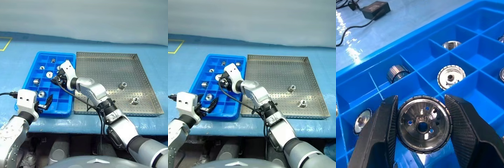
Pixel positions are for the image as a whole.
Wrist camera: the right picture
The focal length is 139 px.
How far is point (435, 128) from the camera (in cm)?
8.4
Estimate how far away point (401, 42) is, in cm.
20.3
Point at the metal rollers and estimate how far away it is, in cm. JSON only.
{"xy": [424, 125], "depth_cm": 8.4}
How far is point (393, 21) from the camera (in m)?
0.393
